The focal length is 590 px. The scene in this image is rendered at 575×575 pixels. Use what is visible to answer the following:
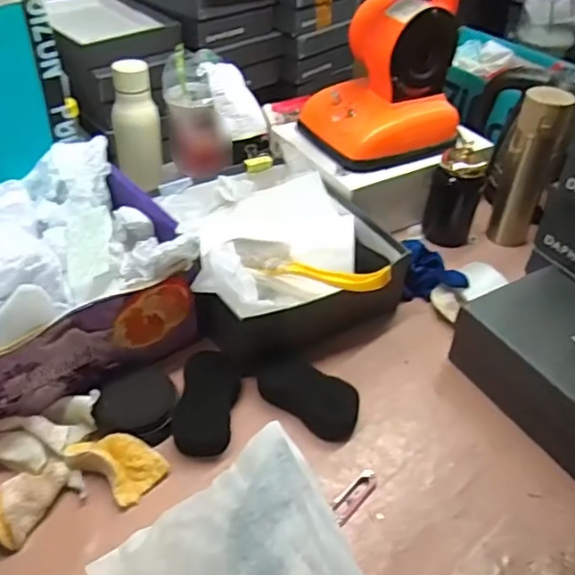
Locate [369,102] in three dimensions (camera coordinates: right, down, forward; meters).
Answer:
(0.122, -0.277, 0.887)

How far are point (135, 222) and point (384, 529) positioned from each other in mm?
446

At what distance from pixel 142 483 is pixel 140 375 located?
4.71 inches

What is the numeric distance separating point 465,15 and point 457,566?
74.87 inches

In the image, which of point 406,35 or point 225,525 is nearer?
point 225,525

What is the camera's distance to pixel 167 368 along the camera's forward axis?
2.300ft

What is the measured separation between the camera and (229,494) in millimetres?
526

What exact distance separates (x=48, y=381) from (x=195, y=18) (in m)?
0.65

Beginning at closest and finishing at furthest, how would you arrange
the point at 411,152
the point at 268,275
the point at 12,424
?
the point at 12,424
the point at 268,275
the point at 411,152

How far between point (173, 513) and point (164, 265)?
0.26m

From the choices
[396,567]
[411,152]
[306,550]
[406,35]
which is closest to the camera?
[306,550]

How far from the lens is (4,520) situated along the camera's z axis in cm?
53.9

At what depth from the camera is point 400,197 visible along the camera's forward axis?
3.071 ft

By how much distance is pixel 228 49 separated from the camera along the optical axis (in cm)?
106.3

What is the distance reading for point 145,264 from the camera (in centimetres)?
64.3

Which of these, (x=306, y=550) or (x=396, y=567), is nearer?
(x=306, y=550)

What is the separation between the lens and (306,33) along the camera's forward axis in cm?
110.6

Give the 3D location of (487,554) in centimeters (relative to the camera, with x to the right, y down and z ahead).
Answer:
(19.2, 25.7, 56.1)

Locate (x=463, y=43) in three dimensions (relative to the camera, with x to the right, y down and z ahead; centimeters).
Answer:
(36.9, -51.3, 125.0)

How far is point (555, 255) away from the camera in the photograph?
29.56 inches

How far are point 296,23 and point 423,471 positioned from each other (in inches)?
32.13

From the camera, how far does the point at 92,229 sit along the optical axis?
0.66 meters

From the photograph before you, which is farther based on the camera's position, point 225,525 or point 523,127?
point 523,127
